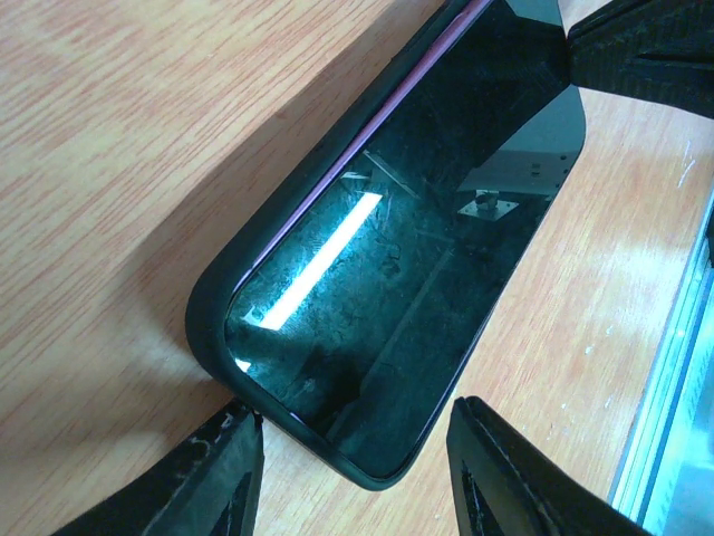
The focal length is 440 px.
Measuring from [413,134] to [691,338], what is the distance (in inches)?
16.09

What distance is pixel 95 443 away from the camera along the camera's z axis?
7.9 centimetres

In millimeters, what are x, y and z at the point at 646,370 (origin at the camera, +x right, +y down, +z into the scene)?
(208, 75, 307)

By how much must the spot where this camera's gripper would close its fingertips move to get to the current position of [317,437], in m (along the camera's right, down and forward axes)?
(-0.009, 0.005, 0.003)

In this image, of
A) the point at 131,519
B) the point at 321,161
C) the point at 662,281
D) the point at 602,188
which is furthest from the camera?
the point at 662,281

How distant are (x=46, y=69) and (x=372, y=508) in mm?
132

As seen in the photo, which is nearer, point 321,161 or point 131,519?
point 131,519

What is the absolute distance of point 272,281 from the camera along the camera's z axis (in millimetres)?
88

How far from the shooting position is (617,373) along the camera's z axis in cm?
26.8

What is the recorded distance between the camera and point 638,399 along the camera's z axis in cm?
30.1

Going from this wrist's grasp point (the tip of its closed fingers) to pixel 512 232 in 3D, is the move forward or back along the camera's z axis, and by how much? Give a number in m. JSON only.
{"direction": "forward", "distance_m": 0.049}

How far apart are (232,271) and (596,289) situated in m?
0.21

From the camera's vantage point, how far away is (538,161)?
0.498ft

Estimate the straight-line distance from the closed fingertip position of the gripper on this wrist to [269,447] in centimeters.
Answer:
2.5

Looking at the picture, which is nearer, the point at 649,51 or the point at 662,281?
the point at 649,51

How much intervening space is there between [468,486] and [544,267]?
13.1 cm

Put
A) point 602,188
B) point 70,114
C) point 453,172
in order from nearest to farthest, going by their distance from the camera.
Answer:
1. point 70,114
2. point 453,172
3. point 602,188

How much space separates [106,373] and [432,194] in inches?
3.36

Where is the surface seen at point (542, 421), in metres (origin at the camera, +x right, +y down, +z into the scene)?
(0.088, 0.073, 0.202)

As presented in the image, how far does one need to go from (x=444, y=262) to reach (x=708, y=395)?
1.579ft

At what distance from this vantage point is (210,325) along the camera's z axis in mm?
81

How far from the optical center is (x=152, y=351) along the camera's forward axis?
8.4 centimetres

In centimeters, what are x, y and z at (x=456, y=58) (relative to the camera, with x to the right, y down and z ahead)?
(2.8, -5.6, 11.9)

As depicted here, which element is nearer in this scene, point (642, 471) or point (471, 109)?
point (471, 109)

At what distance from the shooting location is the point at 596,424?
25.0cm

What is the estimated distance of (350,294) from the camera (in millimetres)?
101

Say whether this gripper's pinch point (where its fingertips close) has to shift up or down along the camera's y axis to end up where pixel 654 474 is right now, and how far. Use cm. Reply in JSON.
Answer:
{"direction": "down", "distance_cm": 13.1}
